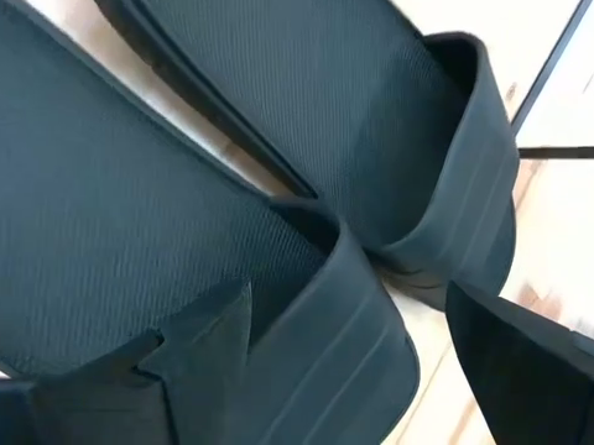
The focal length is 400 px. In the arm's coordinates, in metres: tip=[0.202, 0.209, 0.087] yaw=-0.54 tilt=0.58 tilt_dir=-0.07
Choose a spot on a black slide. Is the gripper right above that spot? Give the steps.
Black slide: at (94, 235)
Going straight down, the gripper lands at: (316, 282)
Gap right in the image ≈ -0.060 m
Gap up in the image ≈ 0.016 m
Image right, in the arm's axes = (cos(yaw), sin(yaw)) = (cos(-0.54), sin(-0.54)) = (0.858, -0.514)
Image up, in the arm's axes = (-sin(yaw), cos(yaw)) = (0.514, 0.858)
Move = gap right · image right + gap up · image up = -0.060 · (0.858, -0.514) + 0.016 · (0.514, 0.858) = (-0.043, 0.045) m
Goal = tip + move = (0.202, 0.209) + (-0.043, 0.045) = (0.159, 0.254) m
Distance to move = √((-0.043)² + 0.045²) = 0.062 m
Lined up (within 0.02 m)? 0.062 ≥ 0.02, so no
